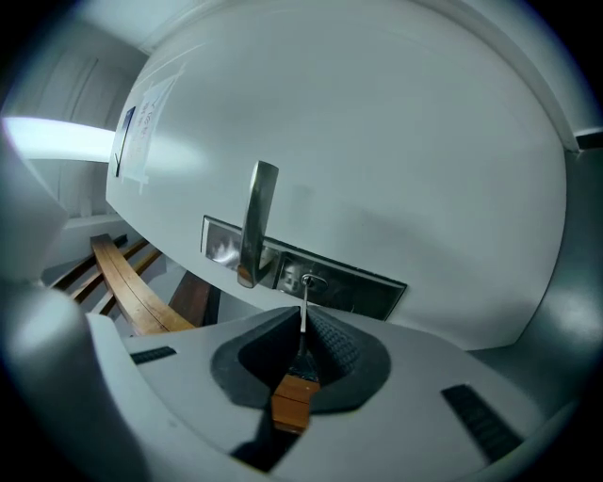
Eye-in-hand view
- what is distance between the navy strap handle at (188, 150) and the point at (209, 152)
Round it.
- Not in this picture.
- Can the camera see the keyhole right now?
- Yes.
- Point to the handle, then give the depth in inches.
- (253, 221), 5 inches
